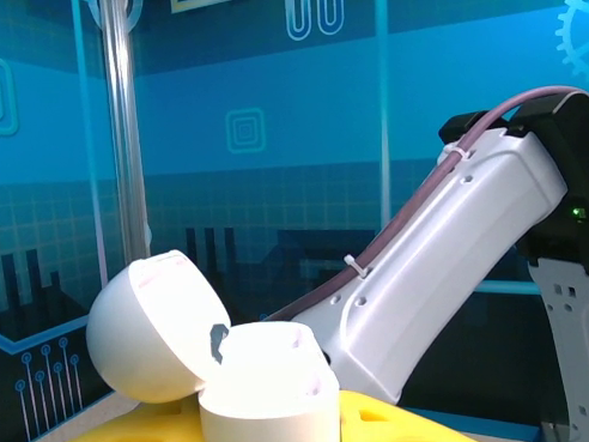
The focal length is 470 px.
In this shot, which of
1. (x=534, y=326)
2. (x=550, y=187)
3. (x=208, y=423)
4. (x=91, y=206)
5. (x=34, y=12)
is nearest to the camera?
(x=208, y=423)

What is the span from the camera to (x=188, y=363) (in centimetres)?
6.2

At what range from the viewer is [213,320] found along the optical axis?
8.0cm

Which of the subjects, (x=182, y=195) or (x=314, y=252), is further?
(x=182, y=195)

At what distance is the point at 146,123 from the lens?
2.969 ft

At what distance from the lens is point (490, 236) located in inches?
10.57

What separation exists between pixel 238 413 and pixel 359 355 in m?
0.183

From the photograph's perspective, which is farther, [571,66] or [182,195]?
[182,195]

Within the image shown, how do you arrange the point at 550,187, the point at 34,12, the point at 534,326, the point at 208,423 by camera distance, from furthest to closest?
the point at 34,12 > the point at 534,326 > the point at 550,187 > the point at 208,423

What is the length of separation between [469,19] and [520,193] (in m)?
0.506

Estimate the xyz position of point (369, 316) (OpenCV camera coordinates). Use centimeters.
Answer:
(3.8, 5.0, 24.0)

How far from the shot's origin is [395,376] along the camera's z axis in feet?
0.803

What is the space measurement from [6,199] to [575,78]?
832 mm

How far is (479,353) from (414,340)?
1.786ft

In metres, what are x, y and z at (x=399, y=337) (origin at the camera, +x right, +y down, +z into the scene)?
(0.055, 0.062, 0.247)

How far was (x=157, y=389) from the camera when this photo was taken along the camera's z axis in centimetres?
6.4

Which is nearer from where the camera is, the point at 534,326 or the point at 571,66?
the point at 571,66

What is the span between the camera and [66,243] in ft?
2.606

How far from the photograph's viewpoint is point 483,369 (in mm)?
728

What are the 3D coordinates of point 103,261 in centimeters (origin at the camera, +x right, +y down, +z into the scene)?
(-36.7, 7.8, 87.2)

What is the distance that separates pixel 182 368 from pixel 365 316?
0.188 m

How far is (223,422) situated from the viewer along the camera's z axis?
0.060m

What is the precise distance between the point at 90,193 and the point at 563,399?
0.853m
